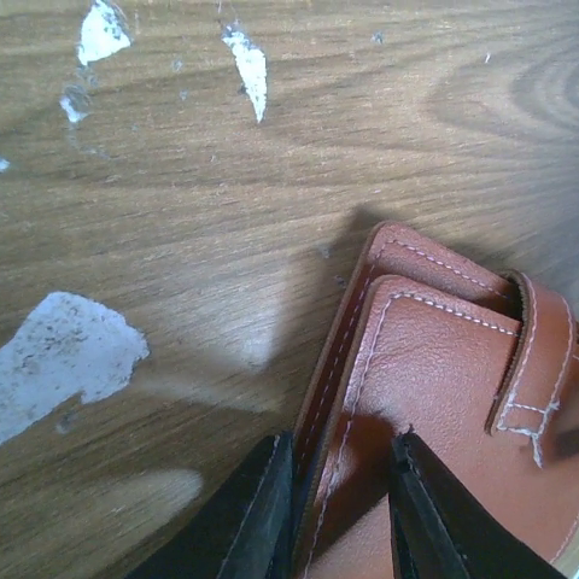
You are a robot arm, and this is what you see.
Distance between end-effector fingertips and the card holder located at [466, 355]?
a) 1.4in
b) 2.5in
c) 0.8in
a) 1.4in
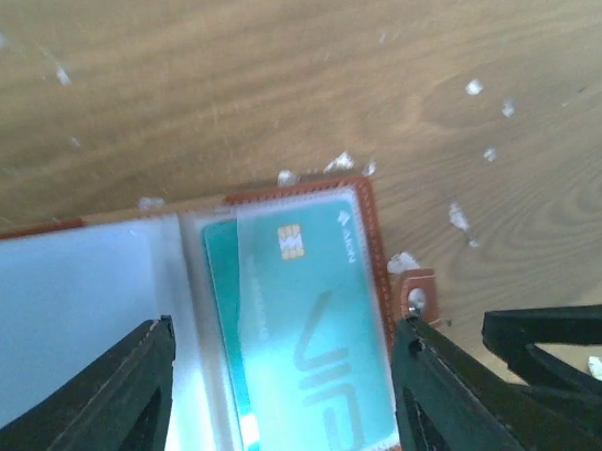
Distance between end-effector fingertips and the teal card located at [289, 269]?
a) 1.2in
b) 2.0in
b) 2.0in
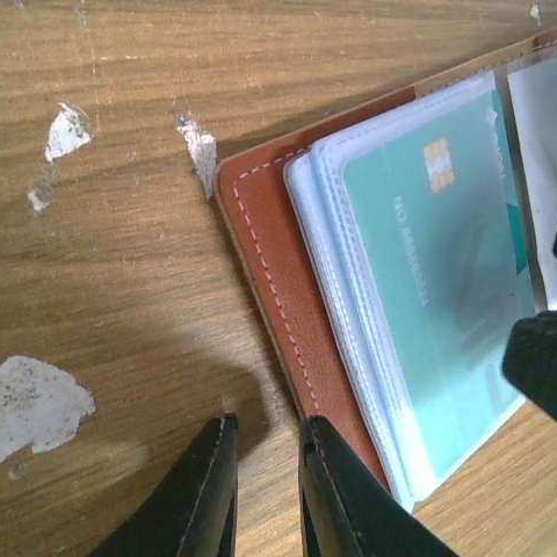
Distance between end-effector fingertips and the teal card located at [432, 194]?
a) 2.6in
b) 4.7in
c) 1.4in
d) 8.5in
a) 2.6in
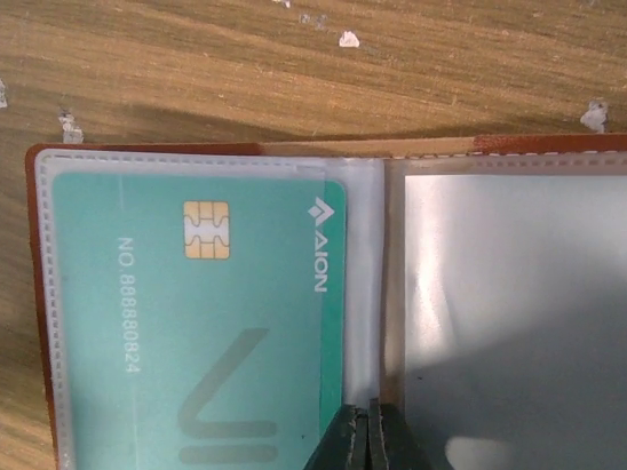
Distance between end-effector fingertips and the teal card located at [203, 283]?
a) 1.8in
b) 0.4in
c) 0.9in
a) 1.8in
